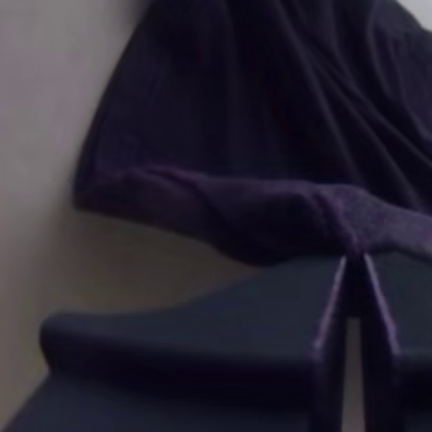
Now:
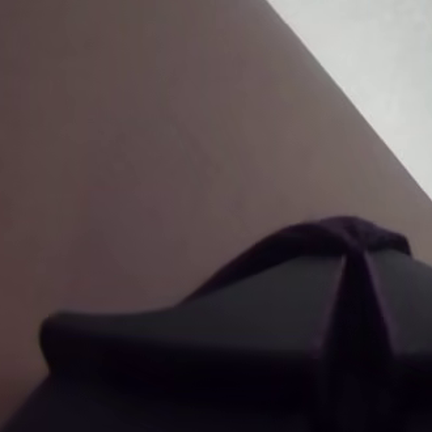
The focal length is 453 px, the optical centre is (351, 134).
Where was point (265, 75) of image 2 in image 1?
out of view
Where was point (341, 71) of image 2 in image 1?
out of view
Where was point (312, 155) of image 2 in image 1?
out of view
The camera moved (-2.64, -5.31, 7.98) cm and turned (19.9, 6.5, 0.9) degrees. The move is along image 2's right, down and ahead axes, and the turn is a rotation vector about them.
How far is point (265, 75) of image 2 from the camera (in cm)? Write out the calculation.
Same point in image 1: out of view, so can't triangulate
Depth by eye: about 32.3 cm
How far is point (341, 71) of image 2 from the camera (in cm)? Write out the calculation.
Same point in image 1: out of view, so can't triangulate
Depth by eye: about 54.5 cm
